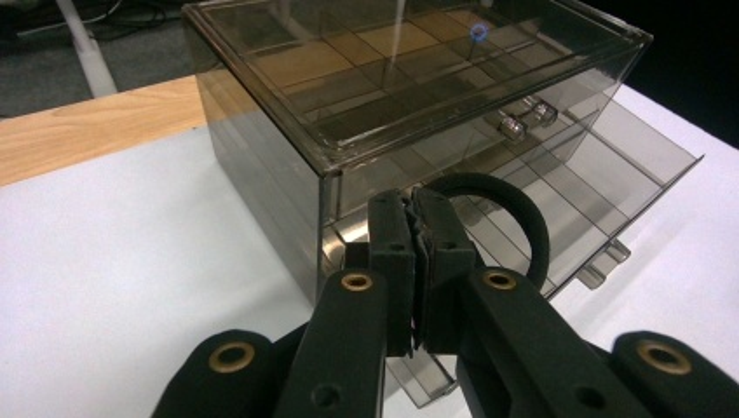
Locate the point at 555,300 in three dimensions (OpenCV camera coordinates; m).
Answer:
(0.110, 0.054, 0.224)

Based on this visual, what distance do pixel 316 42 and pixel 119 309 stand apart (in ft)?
0.586

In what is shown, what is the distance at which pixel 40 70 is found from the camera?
4.147 ft

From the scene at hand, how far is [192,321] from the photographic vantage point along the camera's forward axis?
0.192m

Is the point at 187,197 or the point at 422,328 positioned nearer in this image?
the point at 422,328

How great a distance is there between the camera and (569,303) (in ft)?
0.734

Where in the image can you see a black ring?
(516, 213)

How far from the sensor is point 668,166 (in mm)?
234

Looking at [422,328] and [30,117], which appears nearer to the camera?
[422,328]

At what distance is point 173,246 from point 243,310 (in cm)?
5.9

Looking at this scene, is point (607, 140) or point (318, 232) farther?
point (607, 140)

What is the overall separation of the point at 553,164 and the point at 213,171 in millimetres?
242

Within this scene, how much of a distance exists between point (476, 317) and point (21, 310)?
0.225 meters

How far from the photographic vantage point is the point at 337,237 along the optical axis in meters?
0.150

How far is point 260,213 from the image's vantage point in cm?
21.2

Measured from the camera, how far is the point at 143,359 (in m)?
0.178

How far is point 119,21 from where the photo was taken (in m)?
1.471

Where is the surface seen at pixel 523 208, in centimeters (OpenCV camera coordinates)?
(5.3, 0.0, 12.9)
